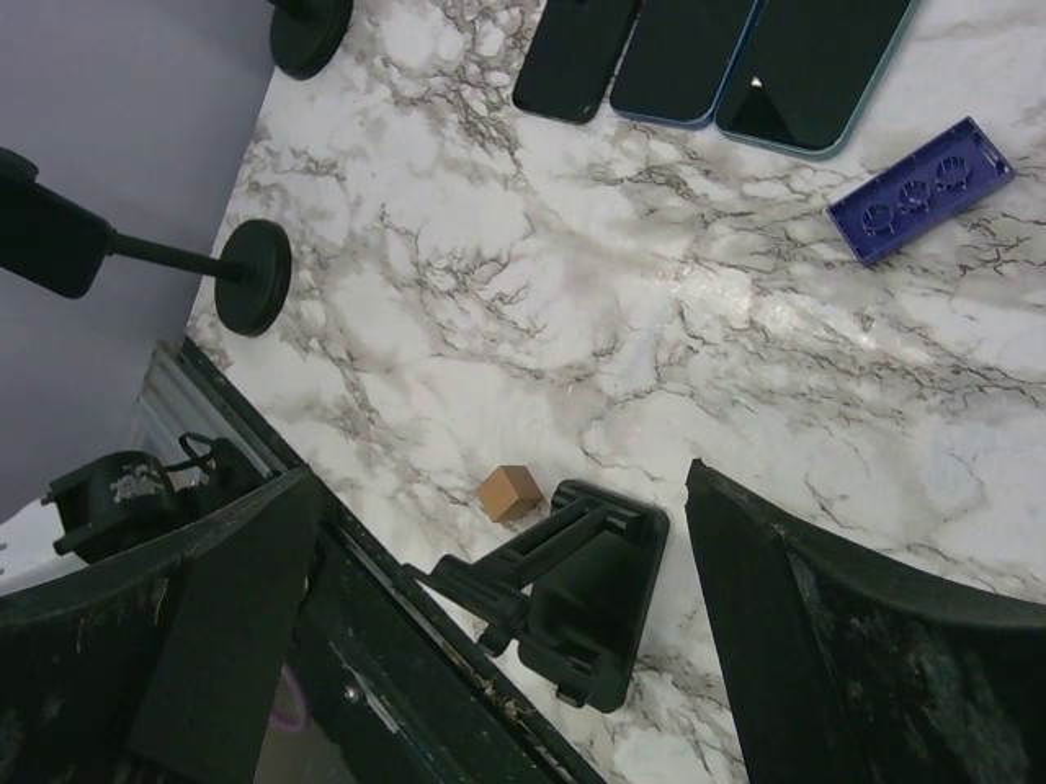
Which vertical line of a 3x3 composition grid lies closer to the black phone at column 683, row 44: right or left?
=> right
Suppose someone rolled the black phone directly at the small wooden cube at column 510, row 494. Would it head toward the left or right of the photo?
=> left
